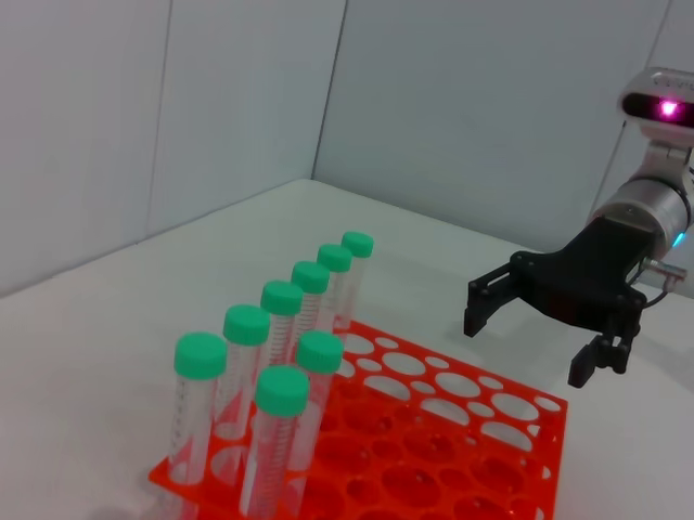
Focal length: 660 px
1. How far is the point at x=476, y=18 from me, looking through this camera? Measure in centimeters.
82.8
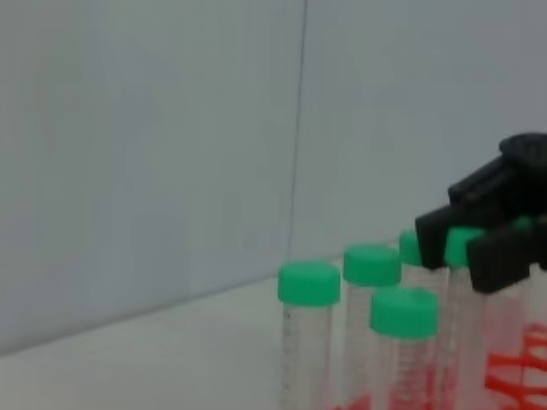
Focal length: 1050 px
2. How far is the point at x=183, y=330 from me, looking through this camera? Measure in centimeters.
62.2
